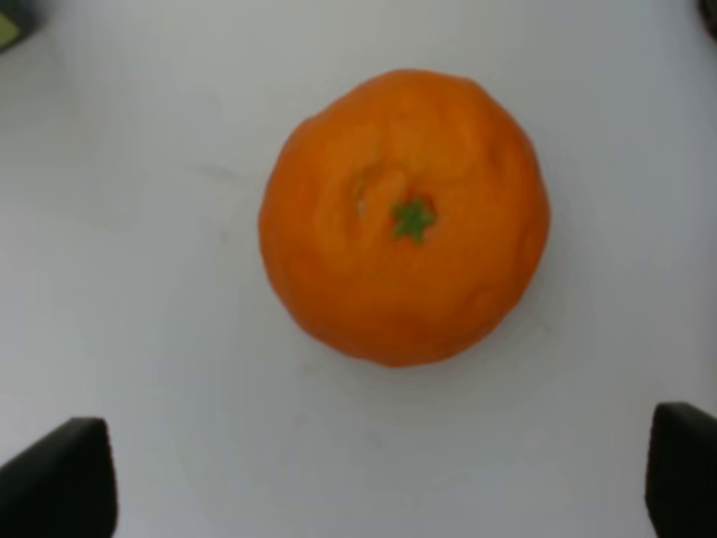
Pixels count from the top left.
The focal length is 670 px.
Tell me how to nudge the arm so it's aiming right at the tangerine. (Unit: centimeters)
To face the tangerine head-on, the hand should translate 0.7cm to the right and 2.7cm up.
